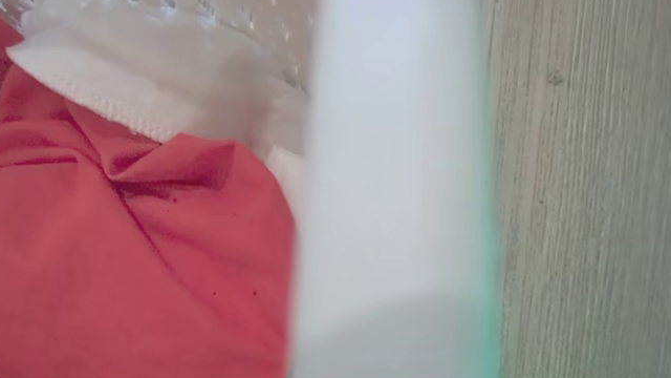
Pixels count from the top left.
Input: how far is the spot at 268,201 from the spot at 217,377 in real life
Output: The real-world distance between the spot at 217,377 and the spot at 268,201 is approximately 2.2 inches.
Input: Estimate the real-world distance between the spot at 145,11 and the spot at 244,260.
Output: The estimated distance from the spot at 244,260 to the spot at 145,11 is 3.3 inches.
Input: What's the camera's distance to the spot at 582,77?
Output: In camera coordinates, the spot at 582,77 has a depth of 8.4 inches.
Input: camera to the spot at 268,201 distance pls
Output: The image puts the spot at 268,201 at a depth of 6.5 inches.
